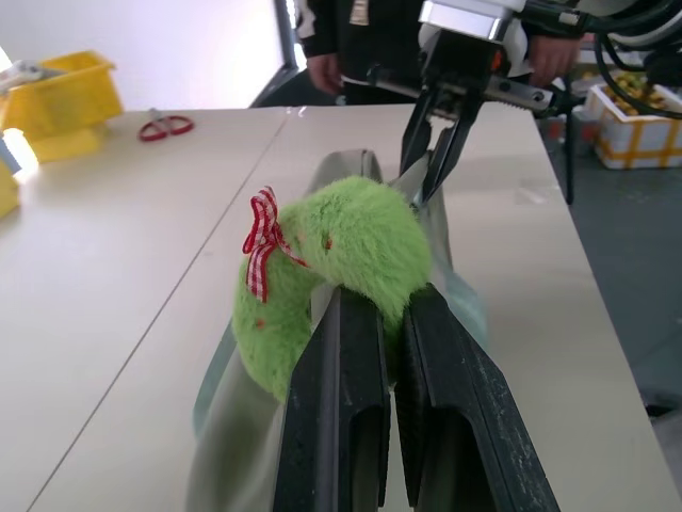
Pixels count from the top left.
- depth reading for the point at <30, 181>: 65.1 centimetres
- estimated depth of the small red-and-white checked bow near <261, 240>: 10.3 centimetres
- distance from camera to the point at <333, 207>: 8.7 centimetres
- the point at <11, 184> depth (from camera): 59.4 centimetres
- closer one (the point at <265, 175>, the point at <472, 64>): the point at <472, 64>
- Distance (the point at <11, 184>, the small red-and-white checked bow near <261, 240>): 67.9 centimetres
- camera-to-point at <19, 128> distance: 62.0 centimetres
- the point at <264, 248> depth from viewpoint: 10.3 centimetres
